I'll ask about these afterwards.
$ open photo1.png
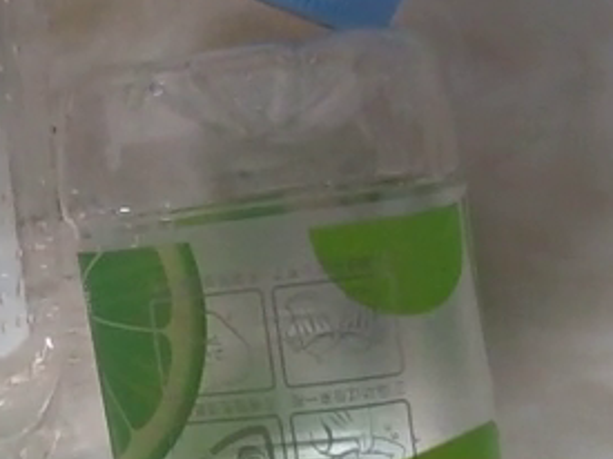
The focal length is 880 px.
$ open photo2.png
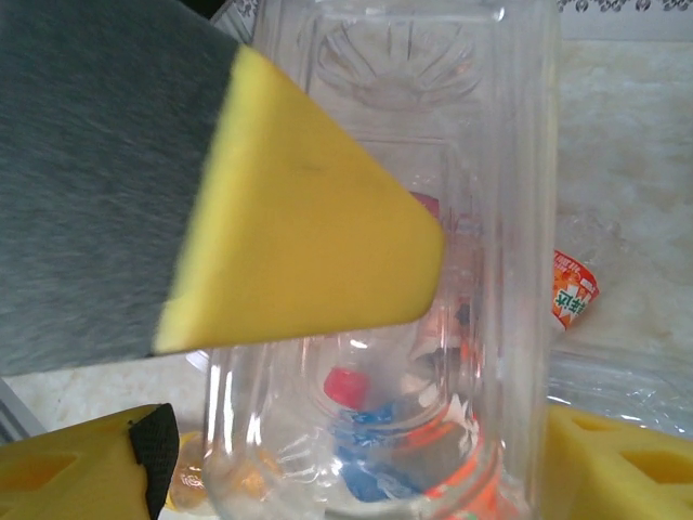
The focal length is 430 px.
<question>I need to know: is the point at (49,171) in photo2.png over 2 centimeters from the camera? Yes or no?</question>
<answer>yes</answer>
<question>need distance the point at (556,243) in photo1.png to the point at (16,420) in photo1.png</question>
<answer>Looks like 11.1 centimeters.</answer>
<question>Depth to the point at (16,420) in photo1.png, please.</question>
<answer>Approximately 17.7 centimeters.</answer>
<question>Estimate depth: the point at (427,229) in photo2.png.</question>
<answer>6.4 centimeters from the camera.</answer>
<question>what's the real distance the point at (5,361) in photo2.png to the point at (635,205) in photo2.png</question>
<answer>Approximately 45.8 centimeters.</answer>
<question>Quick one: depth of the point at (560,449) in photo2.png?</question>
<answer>Close to 7.8 centimeters.</answer>
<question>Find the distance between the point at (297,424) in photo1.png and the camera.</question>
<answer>The camera is 11.2 centimeters from the point at (297,424) in photo1.png.</answer>
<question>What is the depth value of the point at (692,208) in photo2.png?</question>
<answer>About 36.6 centimeters from the camera.</answer>
